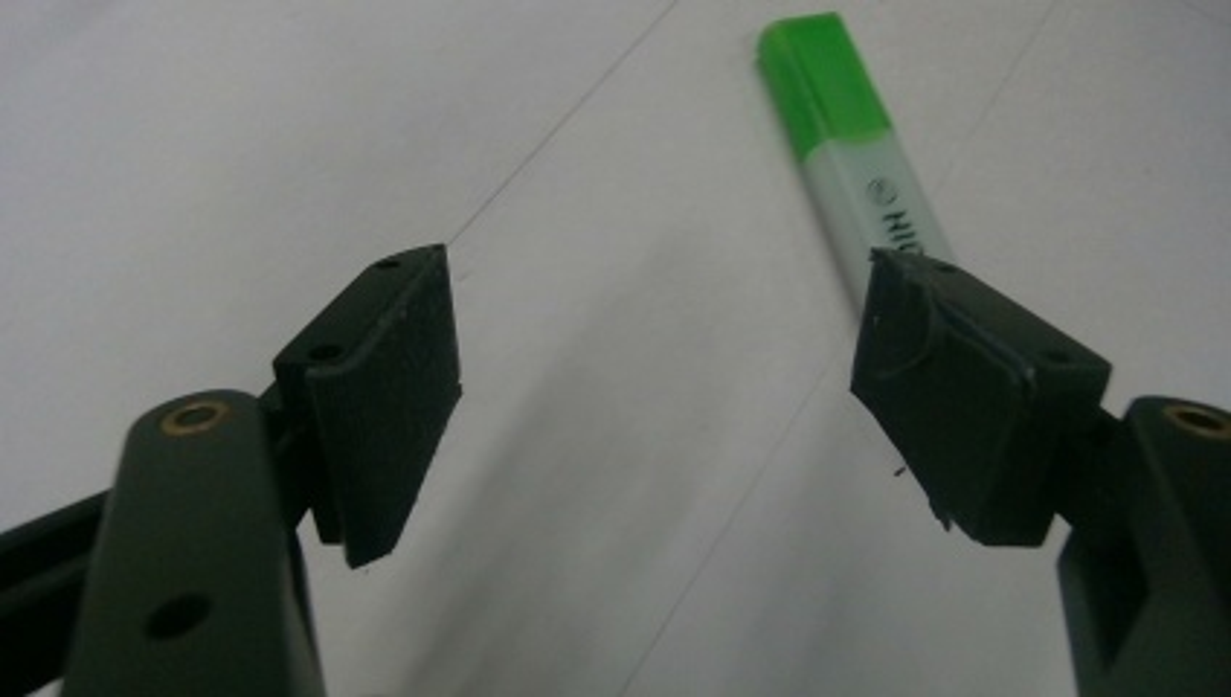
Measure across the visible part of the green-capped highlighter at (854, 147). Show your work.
Real span: about 2.4 cm
Edge pixels: (804, 171), (893, 129)
Span in pixels = sqrt((893 - 804)^2 + (171 - 129)^2) = 98 px
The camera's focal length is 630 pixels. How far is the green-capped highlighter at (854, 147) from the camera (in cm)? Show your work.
Distance from the camera = focal length * real span / span in pixels = 630 * 2.4 / 98 = 15.4 cm
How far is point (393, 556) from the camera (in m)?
0.13
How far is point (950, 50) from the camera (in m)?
0.18
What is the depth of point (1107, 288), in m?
0.16
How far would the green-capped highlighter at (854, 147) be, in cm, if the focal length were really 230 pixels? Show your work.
Distance from the camera = focal length * real span / span in pixels = 230 * 2.4 / 98 = 5.6 cm
